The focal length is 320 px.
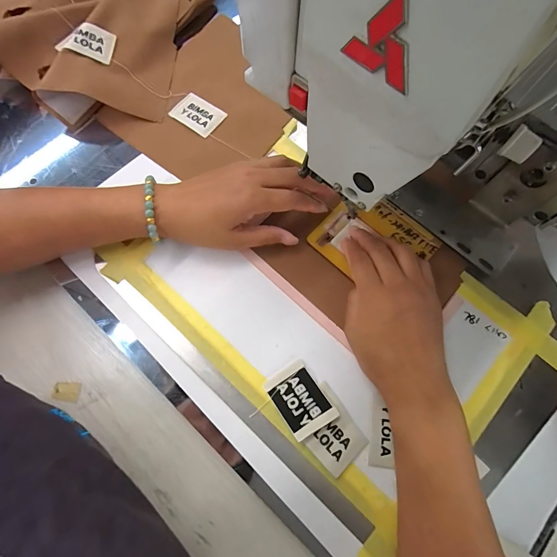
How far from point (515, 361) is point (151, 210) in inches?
14.17

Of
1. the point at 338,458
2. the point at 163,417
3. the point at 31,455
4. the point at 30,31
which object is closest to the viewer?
the point at 31,455

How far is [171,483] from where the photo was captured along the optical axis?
0.284 metres

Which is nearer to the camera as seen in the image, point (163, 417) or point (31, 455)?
point (31, 455)

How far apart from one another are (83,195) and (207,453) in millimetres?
253

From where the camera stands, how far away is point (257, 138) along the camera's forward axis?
0.368 meters

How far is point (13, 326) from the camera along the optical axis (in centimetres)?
32.9

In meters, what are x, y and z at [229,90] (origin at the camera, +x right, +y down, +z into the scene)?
(-0.059, -0.223, 0.382)

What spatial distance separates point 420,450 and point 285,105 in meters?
0.265

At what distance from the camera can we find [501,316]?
315 millimetres

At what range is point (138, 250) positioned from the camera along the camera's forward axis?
325mm

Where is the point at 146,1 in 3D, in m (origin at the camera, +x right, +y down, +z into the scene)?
(-0.166, -0.347, 0.403)

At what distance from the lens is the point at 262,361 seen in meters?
0.294

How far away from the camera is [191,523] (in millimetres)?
273

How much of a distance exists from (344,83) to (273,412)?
0.249 m

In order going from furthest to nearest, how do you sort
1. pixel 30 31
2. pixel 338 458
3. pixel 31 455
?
pixel 30 31
pixel 338 458
pixel 31 455

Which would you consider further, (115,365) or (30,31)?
(30,31)

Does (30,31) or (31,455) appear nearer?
(31,455)

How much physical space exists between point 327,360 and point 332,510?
0.119 metres

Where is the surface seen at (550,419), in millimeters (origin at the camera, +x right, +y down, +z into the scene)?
(244, 127, 289)

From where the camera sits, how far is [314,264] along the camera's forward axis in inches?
12.92

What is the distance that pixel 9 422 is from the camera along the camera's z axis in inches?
8.21

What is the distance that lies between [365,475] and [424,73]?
0.285 m
